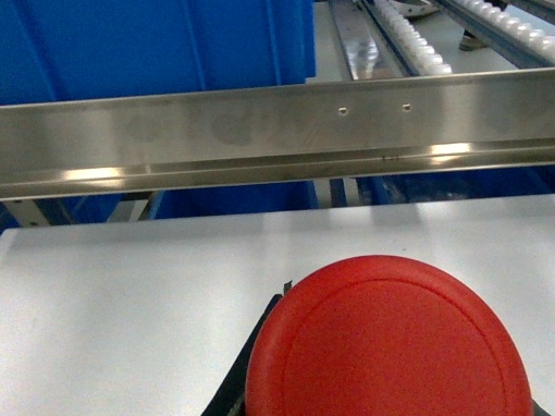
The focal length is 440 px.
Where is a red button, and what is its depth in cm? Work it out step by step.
Position in the image: (382, 362)
Edge pixels: (250, 360), (520, 360)
Size in the image = 520 - 250 = 270 px
True size ~ 4.0 cm
Distance = focal length * true size / size in the image = 440 * 4.0 / 270 = 6.5 cm
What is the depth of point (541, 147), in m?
0.419
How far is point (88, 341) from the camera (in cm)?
42.5
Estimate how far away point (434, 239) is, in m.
0.484
